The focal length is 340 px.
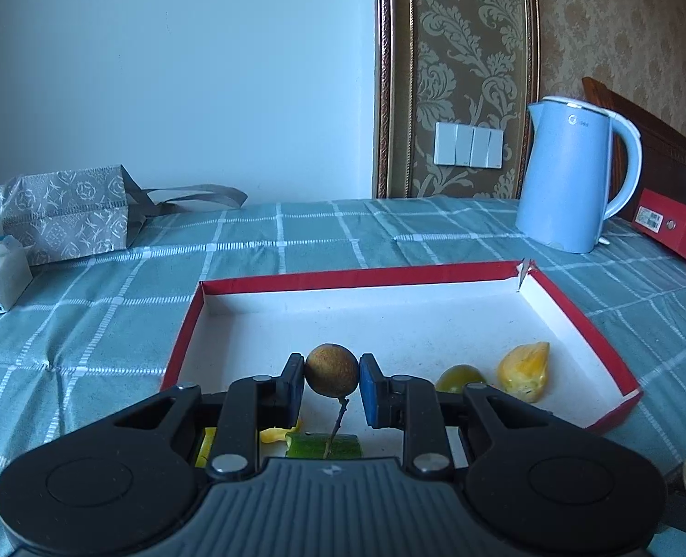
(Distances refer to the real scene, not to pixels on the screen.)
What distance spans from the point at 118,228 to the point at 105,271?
68 millimetres

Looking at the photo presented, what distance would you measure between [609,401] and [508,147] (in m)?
0.655

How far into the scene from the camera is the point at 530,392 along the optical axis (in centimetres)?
19.9

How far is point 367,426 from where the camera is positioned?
196 mm

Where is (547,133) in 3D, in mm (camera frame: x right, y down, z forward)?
(311, -218, 419)

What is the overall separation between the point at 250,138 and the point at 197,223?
22.9cm

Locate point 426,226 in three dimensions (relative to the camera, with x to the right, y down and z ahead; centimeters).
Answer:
(12.3, -7.7, 49.3)

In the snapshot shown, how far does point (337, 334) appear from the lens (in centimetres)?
26.8

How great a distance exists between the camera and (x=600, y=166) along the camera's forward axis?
392mm

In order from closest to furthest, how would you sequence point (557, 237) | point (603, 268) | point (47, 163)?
point (603, 268), point (557, 237), point (47, 163)

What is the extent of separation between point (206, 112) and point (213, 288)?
18.35 inches

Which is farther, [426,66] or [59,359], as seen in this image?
[426,66]

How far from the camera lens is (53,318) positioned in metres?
0.263

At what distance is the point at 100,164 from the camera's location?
56.8cm

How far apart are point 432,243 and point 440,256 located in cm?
4.0

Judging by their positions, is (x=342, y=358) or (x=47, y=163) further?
(x=47, y=163)

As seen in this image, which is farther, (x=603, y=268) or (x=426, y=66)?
(x=426, y=66)

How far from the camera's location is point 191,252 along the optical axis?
1.309 ft

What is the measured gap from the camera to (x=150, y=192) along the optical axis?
0.508 m

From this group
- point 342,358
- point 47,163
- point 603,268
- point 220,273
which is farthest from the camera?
point 47,163

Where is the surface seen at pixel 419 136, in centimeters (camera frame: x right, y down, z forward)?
(15.3, -28.3, 63.3)

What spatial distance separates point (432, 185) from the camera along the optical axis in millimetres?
689

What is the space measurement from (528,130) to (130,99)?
2.864 feet
